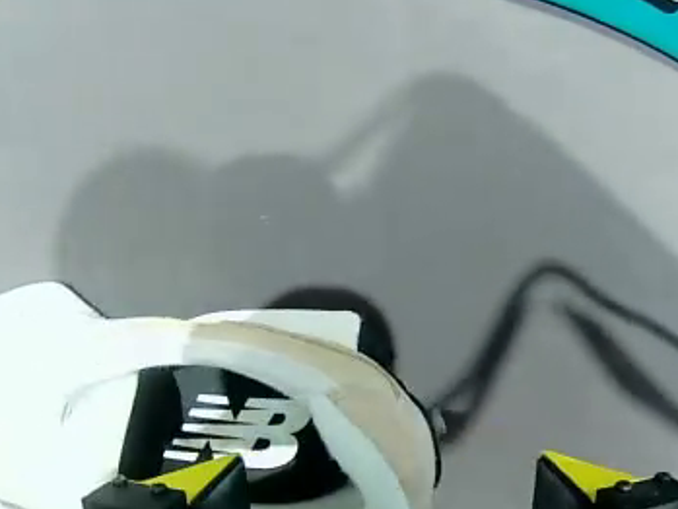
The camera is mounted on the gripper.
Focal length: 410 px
[INFO] line length the spot at pixel [509, 403] to the black insole at [239, 432]: 0.137 m
[INFO] proximity winner the black insole at [239, 432] vs the spot at pixel [626, 208]: The black insole at [239, 432]
[INFO] the spot at pixel [628, 156] distance to camera: 0.217 m
